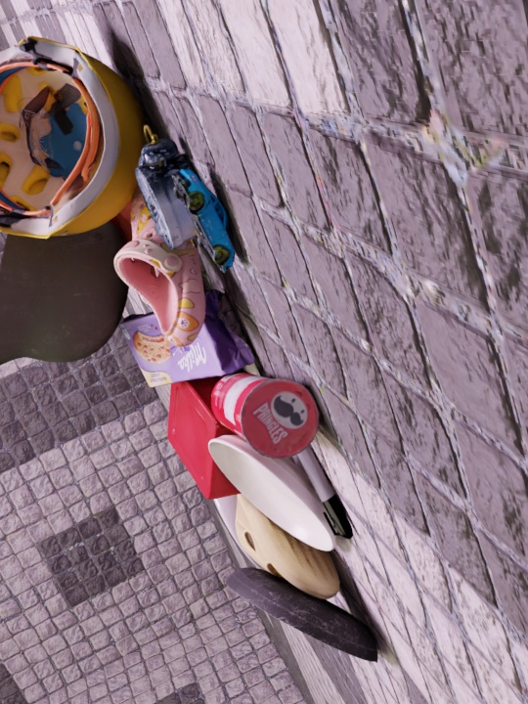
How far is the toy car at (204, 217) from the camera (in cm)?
82.0
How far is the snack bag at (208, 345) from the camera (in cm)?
106.6
